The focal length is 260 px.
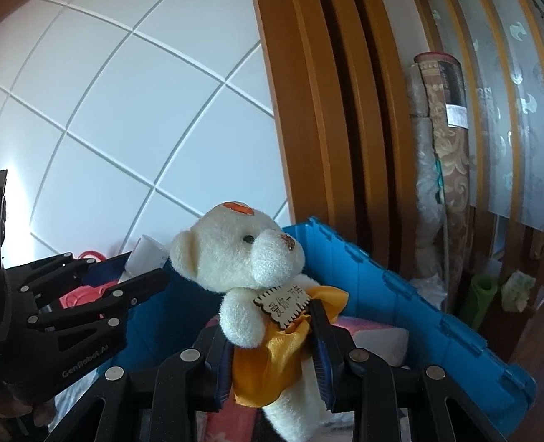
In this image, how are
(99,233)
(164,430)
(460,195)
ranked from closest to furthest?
(164,430)
(99,233)
(460,195)

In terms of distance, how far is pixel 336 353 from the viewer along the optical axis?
0.077 meters

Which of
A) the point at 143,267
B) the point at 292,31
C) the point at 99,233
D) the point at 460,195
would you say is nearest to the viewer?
the point at 143,267

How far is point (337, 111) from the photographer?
28.59 inches

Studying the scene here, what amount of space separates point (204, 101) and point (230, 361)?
2.763 feet

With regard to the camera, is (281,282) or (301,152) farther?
(301,152)

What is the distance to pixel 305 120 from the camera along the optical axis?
2.470 feet

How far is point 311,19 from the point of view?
0.627m

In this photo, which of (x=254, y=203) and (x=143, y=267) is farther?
(x=254, y=203)

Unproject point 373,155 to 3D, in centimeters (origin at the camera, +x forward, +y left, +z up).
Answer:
(79.5, -33.6, 22.3)

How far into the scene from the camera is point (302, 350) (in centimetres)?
9.5

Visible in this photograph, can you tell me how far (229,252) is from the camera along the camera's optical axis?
0.337 feet

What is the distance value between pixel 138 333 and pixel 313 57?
2.686ft

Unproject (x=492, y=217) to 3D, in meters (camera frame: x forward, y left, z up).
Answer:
(0.955, -1.116, 0.040)

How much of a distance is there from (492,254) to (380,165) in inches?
37.35

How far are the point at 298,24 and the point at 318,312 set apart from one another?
0.873 meters

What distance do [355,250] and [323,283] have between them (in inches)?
6.43

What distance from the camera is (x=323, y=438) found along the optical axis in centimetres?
16.8

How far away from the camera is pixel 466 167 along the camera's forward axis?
84.2 centimetres

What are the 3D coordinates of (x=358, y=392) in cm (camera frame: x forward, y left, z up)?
(6.1, -2.6, -5.0)

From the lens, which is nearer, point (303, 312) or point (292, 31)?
point (303, 312)

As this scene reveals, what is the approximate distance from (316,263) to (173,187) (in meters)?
0.535

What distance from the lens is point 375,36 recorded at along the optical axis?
0.693 m
